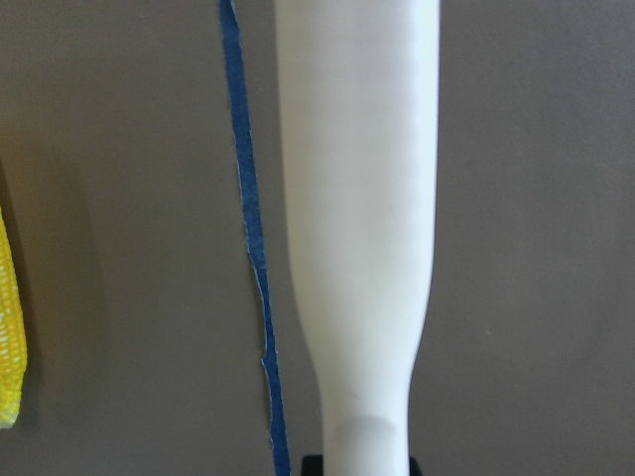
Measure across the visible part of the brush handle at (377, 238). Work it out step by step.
Physical span ~ 4.0 cm
Endpoints: (289, 238), (433, 238)
Span in the image = 433 - 289 = 144 px
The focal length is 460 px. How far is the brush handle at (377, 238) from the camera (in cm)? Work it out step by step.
Depth = focal length * physical span / span in the image = 460 * 4.0 / 144 = 12.8 cm
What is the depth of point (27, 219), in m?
0.28
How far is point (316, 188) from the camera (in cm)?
12.3
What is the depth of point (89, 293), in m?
0.28
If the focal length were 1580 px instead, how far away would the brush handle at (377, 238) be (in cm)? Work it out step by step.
Depth = focal length * physical span / span in the image = 1580 * 4.0 / 144 = 43.9 cm
